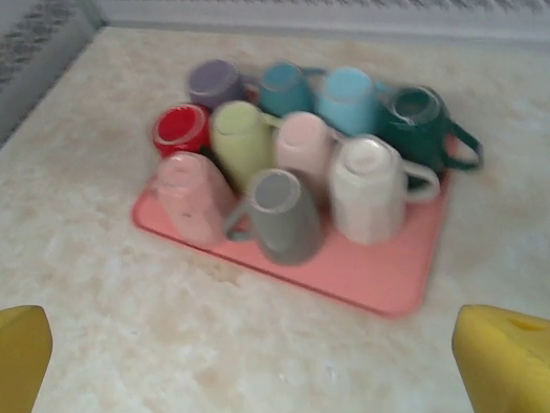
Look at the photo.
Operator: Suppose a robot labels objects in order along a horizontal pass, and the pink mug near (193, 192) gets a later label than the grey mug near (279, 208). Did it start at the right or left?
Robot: right
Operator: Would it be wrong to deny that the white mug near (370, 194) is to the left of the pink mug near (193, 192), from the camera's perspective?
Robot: no
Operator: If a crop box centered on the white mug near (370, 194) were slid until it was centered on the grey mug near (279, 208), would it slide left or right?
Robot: left
